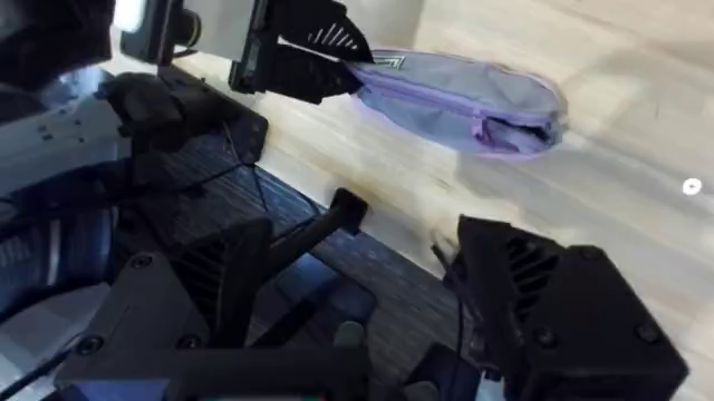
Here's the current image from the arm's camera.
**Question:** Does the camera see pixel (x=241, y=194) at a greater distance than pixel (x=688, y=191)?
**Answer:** yes

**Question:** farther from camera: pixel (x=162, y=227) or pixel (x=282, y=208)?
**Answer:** pixel (x=162, y=227)

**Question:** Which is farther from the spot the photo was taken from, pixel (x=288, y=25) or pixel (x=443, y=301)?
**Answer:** pixel (x=443, y=301)

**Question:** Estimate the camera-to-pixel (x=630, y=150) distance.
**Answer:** 1.2 ft

